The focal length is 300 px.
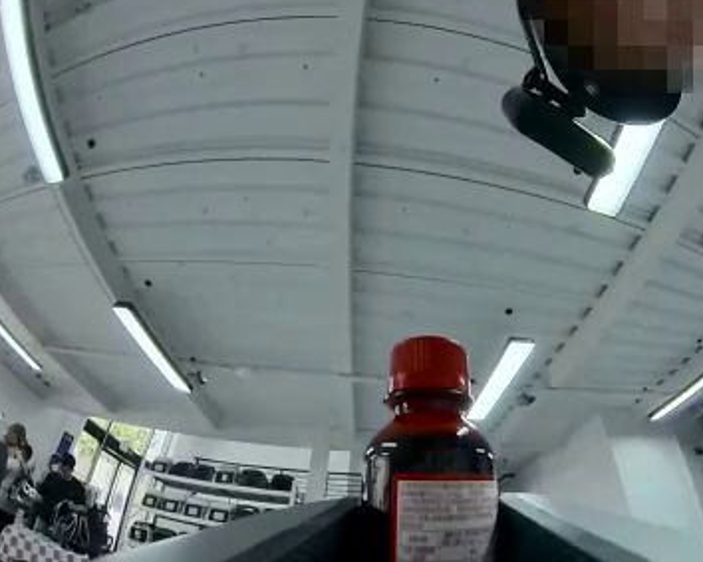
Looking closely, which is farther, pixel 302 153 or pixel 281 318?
pixel 281 318

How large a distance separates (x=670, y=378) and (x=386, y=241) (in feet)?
12.619

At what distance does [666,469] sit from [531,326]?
3066mm

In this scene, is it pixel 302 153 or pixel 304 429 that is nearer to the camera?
pixel 302 153

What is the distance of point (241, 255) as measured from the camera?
2.087 m

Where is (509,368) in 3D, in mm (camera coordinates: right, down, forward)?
(1138, 609, 1895)

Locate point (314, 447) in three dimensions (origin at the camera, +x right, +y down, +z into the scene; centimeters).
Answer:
(-53.6, 203.9, 339.6)

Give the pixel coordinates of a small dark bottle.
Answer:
(431, 543)

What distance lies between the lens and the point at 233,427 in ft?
11.899

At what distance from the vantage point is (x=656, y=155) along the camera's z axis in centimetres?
117.1

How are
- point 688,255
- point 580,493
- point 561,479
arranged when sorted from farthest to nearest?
point 561,479 → point 580,493 → point 688,255

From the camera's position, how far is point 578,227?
156.2 cm

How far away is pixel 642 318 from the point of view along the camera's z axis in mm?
1833

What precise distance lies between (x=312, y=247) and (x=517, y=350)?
1527 mm

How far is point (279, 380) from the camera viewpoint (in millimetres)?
2972

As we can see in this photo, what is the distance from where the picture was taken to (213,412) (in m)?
3.478

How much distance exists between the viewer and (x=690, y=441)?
2.099 m

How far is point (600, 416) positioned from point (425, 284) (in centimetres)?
305.7
